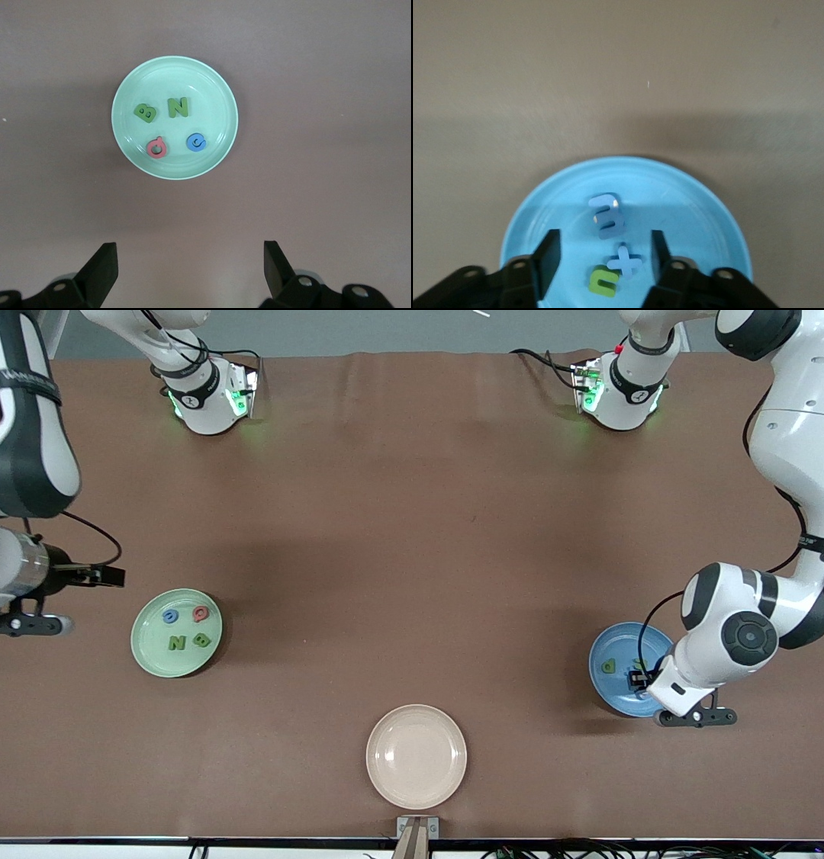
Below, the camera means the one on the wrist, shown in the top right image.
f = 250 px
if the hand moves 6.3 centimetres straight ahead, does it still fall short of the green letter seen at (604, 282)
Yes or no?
no

